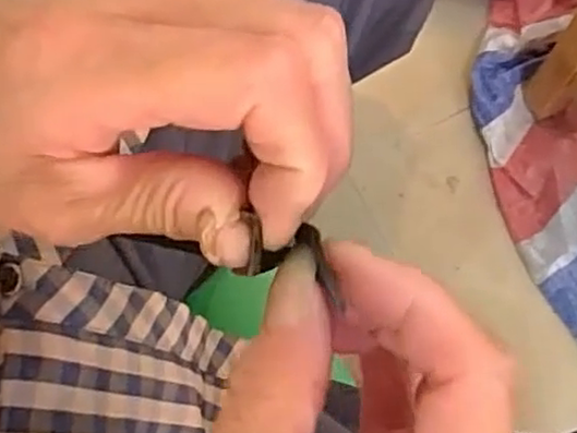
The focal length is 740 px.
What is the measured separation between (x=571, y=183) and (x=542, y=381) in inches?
7.79

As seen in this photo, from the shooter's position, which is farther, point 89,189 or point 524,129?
point 524,129

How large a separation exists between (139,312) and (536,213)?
1.686 feet

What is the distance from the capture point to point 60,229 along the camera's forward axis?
181 millimetres

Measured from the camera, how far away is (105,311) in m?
0.306

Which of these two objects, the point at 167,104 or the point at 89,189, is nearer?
the point at 167,104

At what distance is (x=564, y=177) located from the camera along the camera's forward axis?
0.722 meters

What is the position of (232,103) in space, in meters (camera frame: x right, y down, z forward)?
(-0.011, -0.023, 0.151)

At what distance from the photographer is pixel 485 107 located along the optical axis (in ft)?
2.451

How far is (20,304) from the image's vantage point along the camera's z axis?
0.913 feet

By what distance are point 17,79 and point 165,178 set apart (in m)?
0.037

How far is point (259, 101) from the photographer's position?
0.491 ft

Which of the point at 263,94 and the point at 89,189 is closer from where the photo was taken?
the point at 263,94

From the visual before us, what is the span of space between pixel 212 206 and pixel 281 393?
4.4 centimetres

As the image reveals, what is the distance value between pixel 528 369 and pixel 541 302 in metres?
0.070

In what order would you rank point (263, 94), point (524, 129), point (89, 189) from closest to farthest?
point (263, 94) < point (89, 189) < point (524, 129)

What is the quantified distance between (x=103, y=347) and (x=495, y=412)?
195mm

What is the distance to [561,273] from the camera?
28.27 inches

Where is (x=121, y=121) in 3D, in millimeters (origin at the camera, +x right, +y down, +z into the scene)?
(-34, -20, 157)

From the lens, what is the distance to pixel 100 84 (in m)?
0.152

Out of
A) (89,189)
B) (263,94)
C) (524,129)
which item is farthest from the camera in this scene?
(524,129)

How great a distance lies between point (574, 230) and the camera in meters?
0.718

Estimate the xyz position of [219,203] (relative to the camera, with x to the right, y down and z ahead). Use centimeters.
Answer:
(-1.5, -0.3, 16.9)
